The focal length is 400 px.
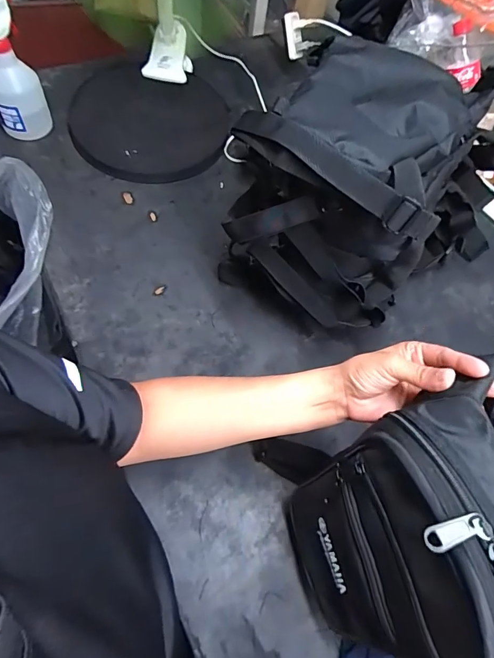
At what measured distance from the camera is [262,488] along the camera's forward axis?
48.8 cm

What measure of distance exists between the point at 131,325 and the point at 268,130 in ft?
1.06

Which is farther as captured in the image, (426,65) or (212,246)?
(212,246)

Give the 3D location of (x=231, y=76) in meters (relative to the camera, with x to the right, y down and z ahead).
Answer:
(-0.034, -0.572, 0.883)

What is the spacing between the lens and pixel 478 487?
0.26m

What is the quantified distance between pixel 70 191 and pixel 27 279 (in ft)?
0.61

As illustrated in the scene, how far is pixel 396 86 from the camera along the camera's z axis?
45.3cm

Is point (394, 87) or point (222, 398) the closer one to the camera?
point (222, 398)

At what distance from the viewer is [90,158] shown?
2.220ft

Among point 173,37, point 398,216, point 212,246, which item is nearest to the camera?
point 398,216

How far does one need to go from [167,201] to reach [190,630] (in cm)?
59.0

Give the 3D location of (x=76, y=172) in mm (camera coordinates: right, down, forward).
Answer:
(-286, -265, 670)

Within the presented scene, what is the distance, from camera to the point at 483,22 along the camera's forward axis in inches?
26.92

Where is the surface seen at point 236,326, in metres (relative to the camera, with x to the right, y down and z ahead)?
(-0.016, -0.004, 0.580)

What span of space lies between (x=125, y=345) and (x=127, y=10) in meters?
1.09

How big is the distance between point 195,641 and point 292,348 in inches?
13.86

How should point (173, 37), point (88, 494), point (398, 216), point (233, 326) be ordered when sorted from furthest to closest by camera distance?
point (173, 37)
point (233, 326)
point (398, 216)
point (88, 494)

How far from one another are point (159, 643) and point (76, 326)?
0.38 m

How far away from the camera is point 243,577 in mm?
444

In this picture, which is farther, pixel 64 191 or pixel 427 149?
pixel 64 191

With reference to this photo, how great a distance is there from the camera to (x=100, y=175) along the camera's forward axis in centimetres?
67.5

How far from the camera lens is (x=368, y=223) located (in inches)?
15.26

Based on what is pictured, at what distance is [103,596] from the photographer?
257mm
